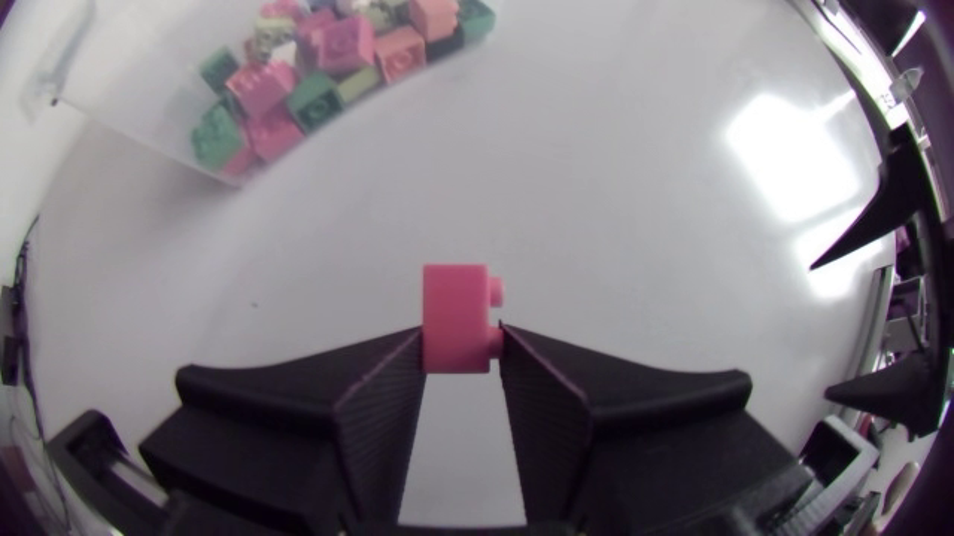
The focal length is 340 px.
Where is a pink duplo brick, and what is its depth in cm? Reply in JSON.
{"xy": [455, 300], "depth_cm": 9.4}
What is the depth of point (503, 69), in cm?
22.4
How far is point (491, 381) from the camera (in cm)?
17.1
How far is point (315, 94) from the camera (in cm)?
18.0
